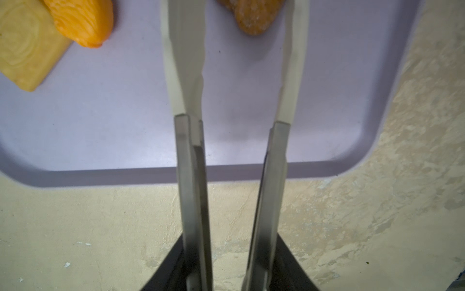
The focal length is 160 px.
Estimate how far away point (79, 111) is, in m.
0.131
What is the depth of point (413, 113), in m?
0.134
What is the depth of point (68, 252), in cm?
19.8
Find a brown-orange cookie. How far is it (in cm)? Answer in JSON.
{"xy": [255, 13], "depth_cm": 9.7}
